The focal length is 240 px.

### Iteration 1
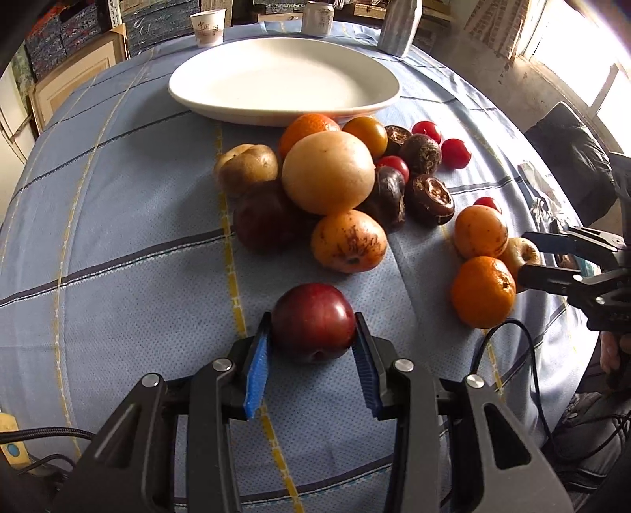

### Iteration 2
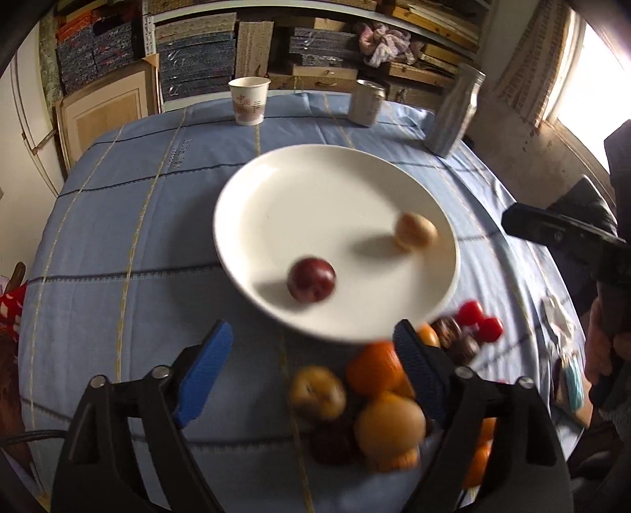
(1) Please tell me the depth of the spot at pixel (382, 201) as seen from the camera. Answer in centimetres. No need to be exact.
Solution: 30 centimeters
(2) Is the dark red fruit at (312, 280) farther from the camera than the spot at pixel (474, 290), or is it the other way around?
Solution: the spot at pixel (474, 290)
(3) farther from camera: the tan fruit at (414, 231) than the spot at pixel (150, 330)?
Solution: yes
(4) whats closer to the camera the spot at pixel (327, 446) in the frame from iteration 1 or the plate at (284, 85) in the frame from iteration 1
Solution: the spot at pixel (327, 446) in the frame from iteration 1
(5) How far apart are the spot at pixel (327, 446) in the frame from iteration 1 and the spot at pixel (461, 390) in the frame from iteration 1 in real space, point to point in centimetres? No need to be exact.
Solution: 8 centimeters
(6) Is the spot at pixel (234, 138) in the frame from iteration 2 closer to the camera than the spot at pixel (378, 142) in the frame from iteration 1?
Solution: no
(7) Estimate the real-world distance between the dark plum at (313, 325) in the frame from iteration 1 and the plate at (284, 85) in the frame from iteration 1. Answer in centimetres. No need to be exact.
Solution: 26 centimeters
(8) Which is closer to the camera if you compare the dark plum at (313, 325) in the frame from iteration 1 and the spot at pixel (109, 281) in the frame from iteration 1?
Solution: the dark plum at (313, 325) in the frame from iteration 1
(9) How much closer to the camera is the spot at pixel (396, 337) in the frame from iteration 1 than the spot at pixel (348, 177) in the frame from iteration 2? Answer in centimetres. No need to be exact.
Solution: 18 centimeters
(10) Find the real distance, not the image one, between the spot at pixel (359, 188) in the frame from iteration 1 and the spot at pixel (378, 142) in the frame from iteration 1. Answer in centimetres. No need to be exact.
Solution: 8 centimeters
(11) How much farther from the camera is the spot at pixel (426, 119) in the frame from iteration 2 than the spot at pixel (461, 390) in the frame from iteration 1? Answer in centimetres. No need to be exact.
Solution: 44 centimeters
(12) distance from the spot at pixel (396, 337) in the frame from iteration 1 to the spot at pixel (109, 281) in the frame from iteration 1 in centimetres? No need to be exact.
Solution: 19 centimeters
